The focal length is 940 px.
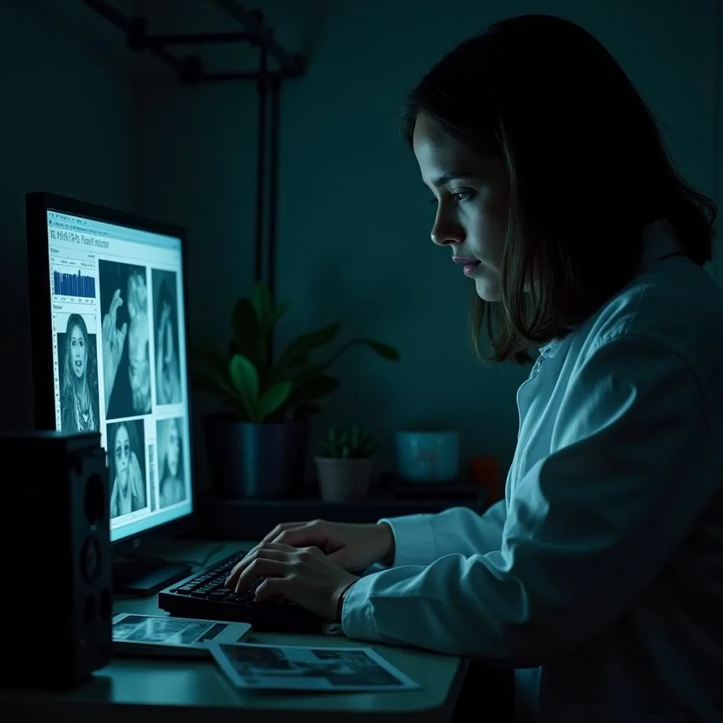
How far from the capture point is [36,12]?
145cm

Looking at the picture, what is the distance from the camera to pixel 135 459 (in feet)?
4.28

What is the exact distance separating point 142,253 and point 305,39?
28.7 inches

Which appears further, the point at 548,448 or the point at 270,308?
the point at 270,308

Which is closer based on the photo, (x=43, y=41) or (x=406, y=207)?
(x=43, y=41)

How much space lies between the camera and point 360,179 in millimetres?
1849

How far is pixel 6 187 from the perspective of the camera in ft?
4.44

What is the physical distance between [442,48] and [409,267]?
0.43m

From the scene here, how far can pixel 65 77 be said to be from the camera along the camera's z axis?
1554 millimetres

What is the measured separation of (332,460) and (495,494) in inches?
13.8

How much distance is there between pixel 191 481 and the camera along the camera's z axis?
1.51 metres

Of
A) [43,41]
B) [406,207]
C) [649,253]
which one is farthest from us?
[406,207]

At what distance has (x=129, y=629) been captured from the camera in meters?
0.99

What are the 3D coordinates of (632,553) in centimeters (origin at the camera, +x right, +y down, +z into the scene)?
(25, 18, 88)

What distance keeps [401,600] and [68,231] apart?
0.59 m

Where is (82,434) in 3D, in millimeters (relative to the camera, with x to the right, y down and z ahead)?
(-254, 66, 855)

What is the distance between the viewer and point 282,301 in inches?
73.5

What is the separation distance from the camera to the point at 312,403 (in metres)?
1.85

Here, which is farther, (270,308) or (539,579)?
(270,308)

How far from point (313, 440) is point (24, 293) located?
2.24 feet

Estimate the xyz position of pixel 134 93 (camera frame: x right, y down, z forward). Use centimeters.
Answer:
(-45, -53, 186)

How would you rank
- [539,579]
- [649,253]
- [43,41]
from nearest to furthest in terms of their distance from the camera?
[539,579] < [649,253] < [43,41]

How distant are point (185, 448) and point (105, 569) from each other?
23.8 inches
